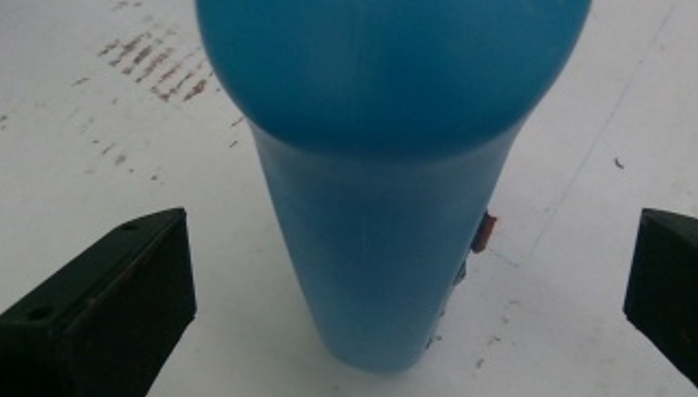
The point at (x=638, y=142) — depth?
1: 48.8 centimeters 2: 10.7 centimeters 3: 103.9 centimeters 4: 22.9 centimeters
Answer: 4
Which is closer to where the photo was taken from, the point at (x=376, y=378) or the point at (x=81, y=72)?
1: the point at (x=376, y=378) 2: the point at (x=81, y=72)
Answer: 1
Work out which of the point at (x=575, y=250) and the point at (x=135, y=157) is closer to the camera.
1: the point at (x=135, y=157) 2: the point at (x=575, y=250)
Answer: 2
Along the viewing direction, how far away is the point at (x=592, y=380)?
1: 34.8 centimeters 2: 17.9 centimeters
Answer: 2
